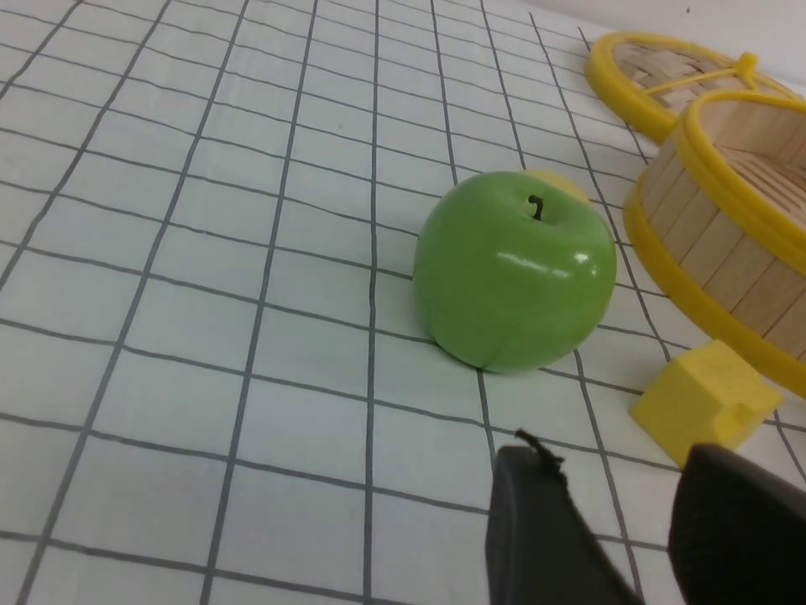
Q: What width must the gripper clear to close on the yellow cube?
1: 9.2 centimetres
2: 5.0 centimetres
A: 2
